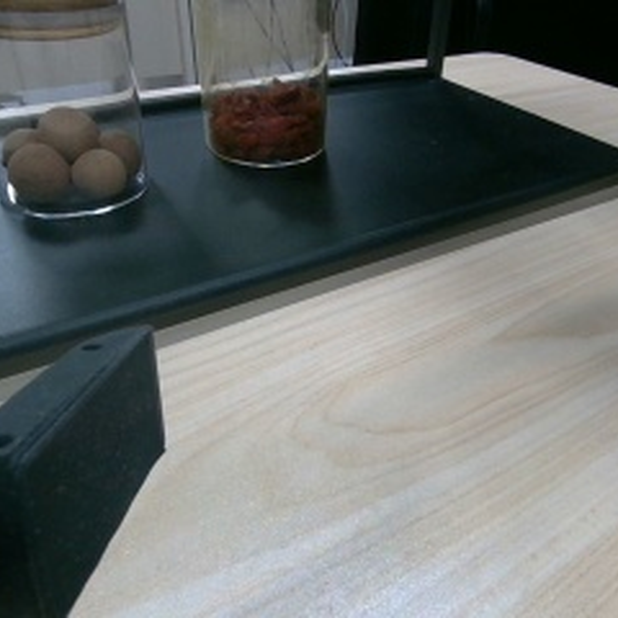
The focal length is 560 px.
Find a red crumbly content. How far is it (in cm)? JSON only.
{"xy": [266, 122], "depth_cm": 27.6}
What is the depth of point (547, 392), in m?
0.182
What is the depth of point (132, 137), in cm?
23.7
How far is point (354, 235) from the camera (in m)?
0.239
